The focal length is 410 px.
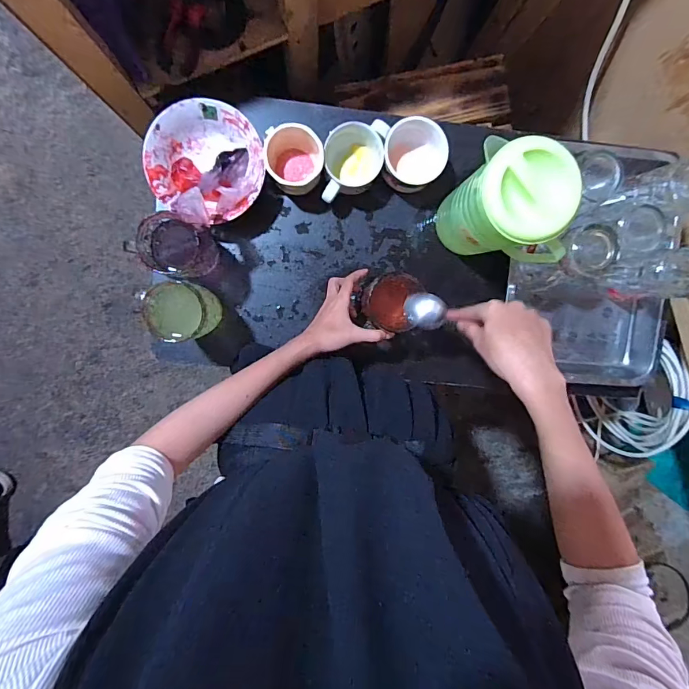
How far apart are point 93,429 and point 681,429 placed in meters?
1.604

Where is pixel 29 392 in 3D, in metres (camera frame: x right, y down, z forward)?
(-1.026, 0.157, 1.340)

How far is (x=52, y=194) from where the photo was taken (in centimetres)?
126.0

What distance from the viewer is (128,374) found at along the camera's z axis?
133.9 centimetres

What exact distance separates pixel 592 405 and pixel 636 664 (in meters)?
0.932

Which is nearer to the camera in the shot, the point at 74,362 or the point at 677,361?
the point at 677,361

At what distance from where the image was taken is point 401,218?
0.630m

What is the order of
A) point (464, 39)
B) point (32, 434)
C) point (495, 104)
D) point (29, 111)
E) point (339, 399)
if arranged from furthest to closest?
point (32, 434) → point (29, 111) → point (464, 39) → point (495, 104) → point (339, 399)

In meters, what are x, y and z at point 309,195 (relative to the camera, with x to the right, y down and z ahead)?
(-0.052, -0.221, 0.609)

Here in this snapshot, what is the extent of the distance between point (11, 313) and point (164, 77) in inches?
41.82

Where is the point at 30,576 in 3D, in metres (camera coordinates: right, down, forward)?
(-0.187, 0.138, 0.245)

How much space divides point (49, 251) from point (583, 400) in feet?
5.310

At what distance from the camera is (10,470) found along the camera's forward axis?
1.331 m

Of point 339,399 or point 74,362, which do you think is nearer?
point 339,399

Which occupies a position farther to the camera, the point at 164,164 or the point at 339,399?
the point at 164,164

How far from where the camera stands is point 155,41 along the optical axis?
0.591m

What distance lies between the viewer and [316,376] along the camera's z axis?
498 millimetres

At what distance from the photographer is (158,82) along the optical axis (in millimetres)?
622

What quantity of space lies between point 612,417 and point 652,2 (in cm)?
85.4

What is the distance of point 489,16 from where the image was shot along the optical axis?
87.4 cm

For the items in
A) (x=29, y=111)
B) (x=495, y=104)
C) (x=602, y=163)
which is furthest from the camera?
(x=29, y=111)

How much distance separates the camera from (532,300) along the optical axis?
648mm

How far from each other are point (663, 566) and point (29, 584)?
183.4 cm
